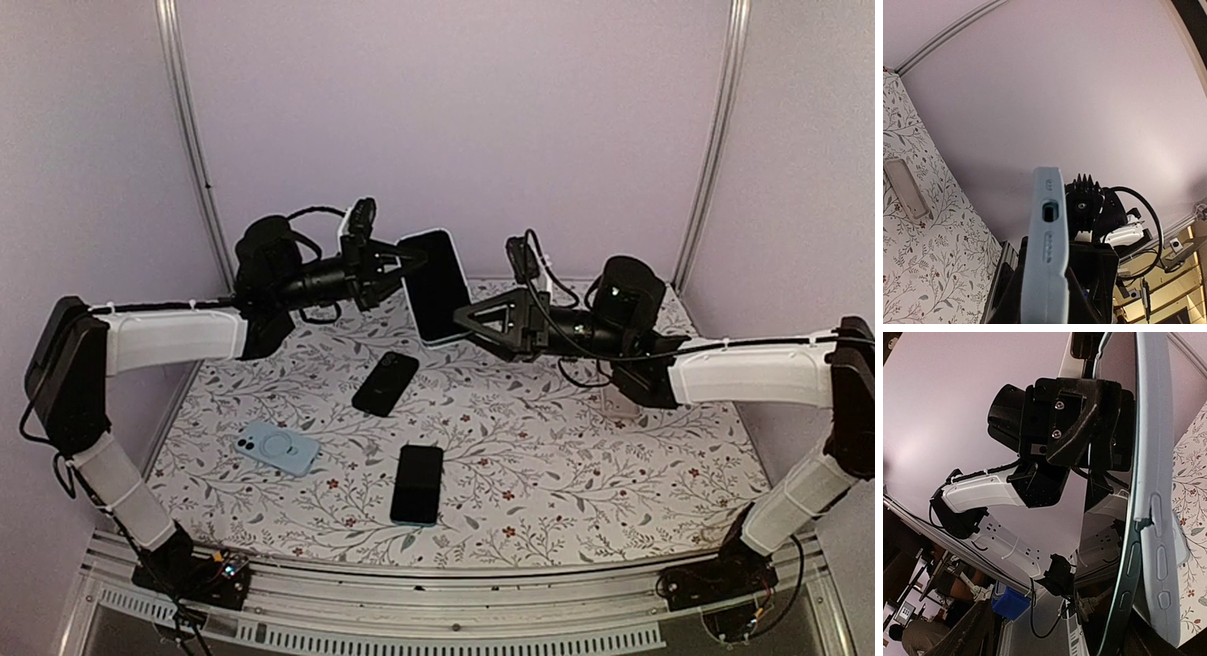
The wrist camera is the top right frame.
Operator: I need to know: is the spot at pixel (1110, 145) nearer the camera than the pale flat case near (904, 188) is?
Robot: No.
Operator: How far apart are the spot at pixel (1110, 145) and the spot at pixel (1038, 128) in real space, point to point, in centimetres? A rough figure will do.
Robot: 24 cm.
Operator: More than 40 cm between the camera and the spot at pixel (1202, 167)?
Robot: Yes.
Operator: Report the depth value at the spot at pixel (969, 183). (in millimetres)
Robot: 757 mm.
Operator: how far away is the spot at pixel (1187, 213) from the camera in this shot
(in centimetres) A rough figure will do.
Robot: 80 cm.
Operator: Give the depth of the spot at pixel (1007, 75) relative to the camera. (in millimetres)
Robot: 684 mm.
